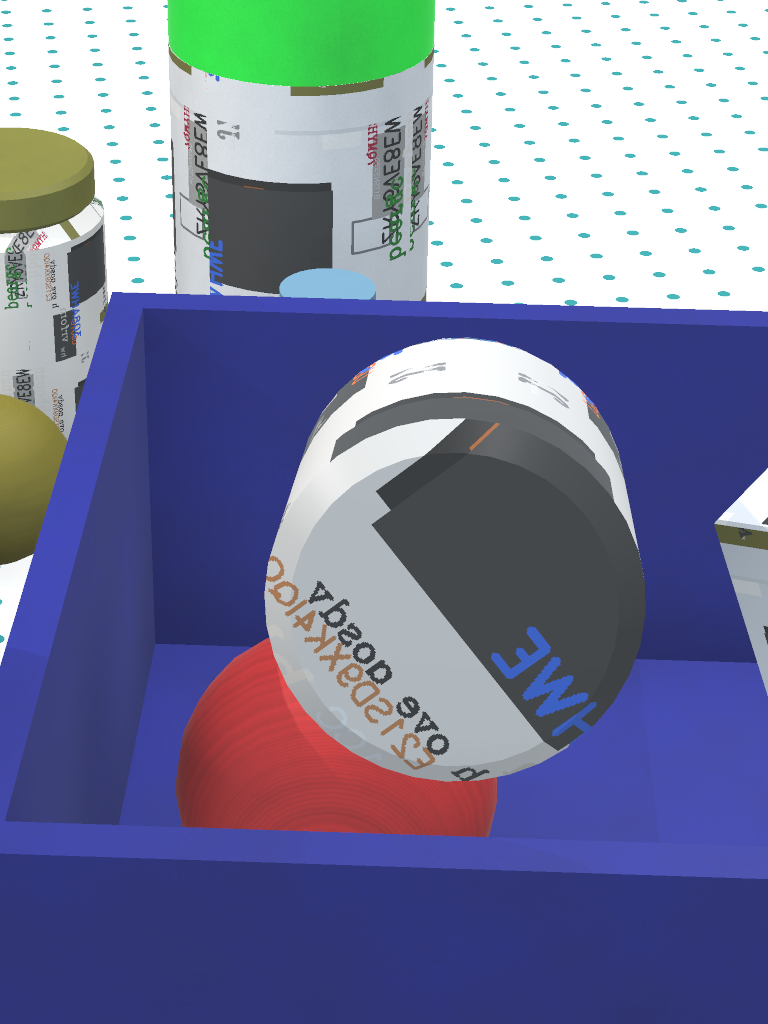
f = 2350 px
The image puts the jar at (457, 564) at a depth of 0.50 m.
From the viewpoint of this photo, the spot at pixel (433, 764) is 0.51 m away.
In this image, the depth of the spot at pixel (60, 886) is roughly 0.47 m.
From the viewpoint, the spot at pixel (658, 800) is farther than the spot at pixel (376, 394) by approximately 0.14 m.
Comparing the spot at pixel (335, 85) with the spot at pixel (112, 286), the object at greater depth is the spot at pixel (112, 286).
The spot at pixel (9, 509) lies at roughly 0.75 m from the camera.
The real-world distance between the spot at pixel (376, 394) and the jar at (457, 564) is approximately 0.06 m.
